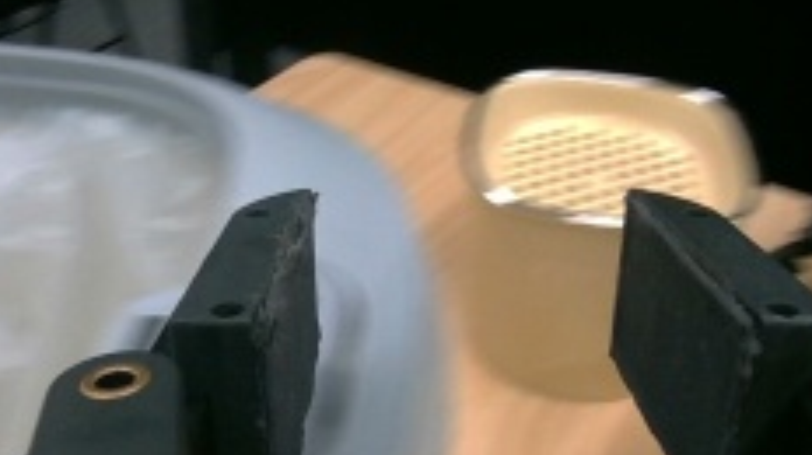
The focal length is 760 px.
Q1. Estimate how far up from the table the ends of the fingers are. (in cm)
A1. 26.7 cm

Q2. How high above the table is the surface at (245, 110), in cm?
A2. 24.9 cm

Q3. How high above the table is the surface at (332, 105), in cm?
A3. 0.0 cm

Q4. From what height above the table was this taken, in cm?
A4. 33.4 cm

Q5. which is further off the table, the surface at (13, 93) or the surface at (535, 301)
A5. the surface at (13, 93)

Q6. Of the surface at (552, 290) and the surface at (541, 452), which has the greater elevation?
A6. the surface at (552, 290)

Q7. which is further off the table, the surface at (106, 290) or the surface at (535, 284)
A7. the surface at (106, 290)

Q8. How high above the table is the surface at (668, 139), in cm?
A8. 10.9 cm

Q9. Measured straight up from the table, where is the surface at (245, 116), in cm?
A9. 24.9 cm

